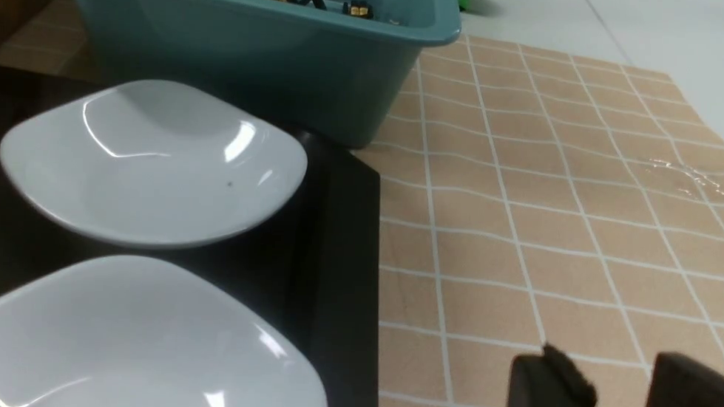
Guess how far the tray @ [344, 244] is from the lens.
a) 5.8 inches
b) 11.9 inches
b)
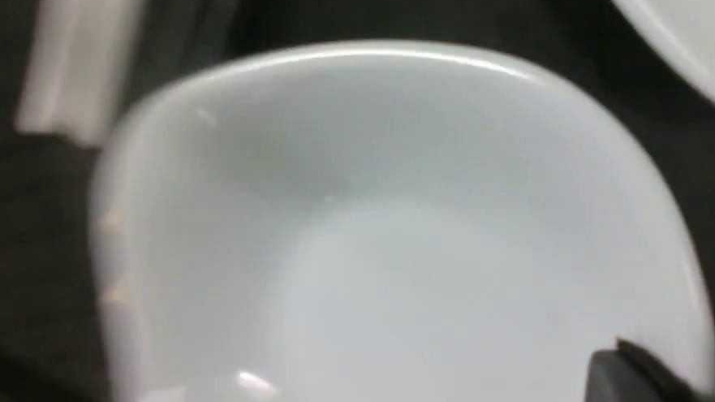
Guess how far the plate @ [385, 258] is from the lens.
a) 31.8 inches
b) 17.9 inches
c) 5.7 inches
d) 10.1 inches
c)
